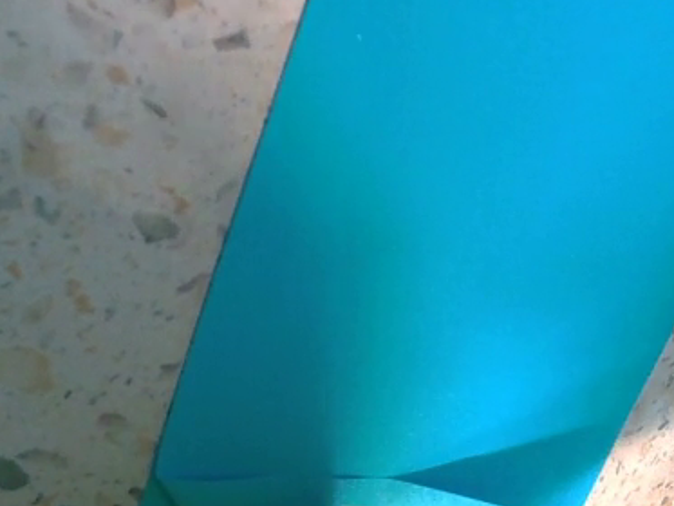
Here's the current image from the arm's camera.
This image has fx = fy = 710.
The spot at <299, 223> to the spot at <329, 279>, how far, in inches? 0.3 in
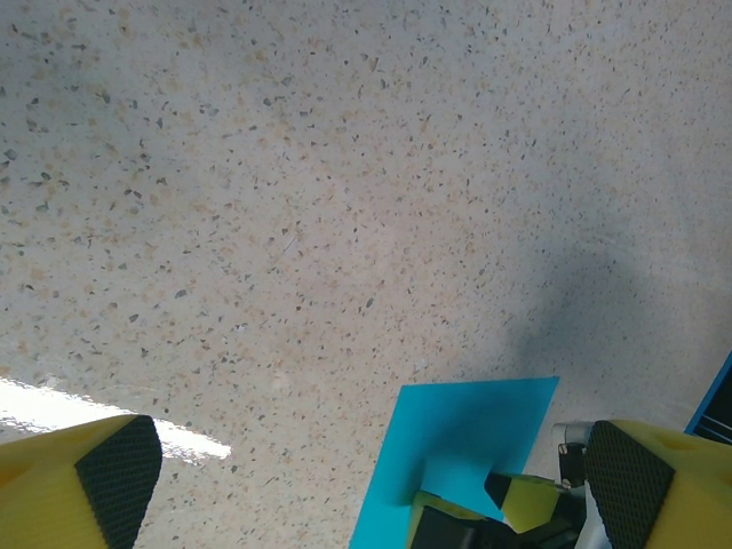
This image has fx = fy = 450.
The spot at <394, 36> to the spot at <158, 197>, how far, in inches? 4.7 in
